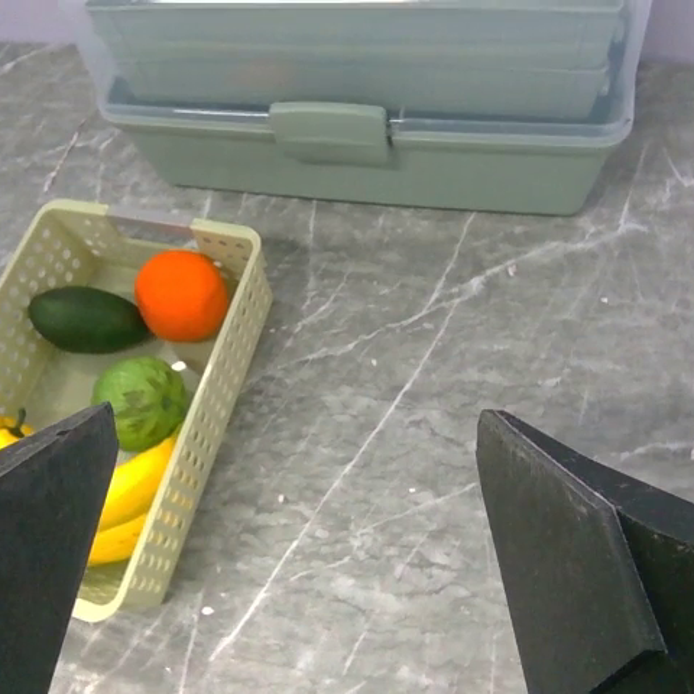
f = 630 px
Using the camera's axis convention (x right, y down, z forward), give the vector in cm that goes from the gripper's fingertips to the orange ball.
-10.5, -6.4, 34.3
